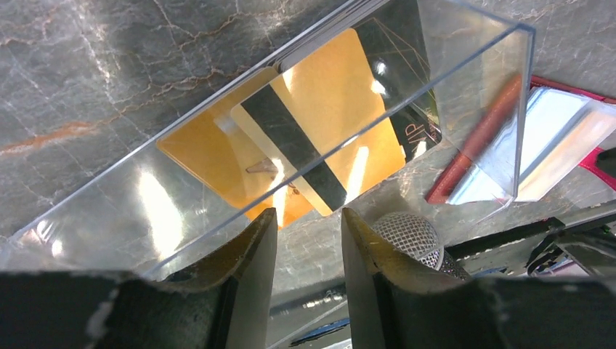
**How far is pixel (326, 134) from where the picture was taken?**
138mm

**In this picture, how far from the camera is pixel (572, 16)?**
166mm

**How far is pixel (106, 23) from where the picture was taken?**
97mm

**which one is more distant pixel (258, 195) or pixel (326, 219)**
Pixel (326, 219)

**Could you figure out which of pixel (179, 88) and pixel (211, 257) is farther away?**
Pixel (179, 88)

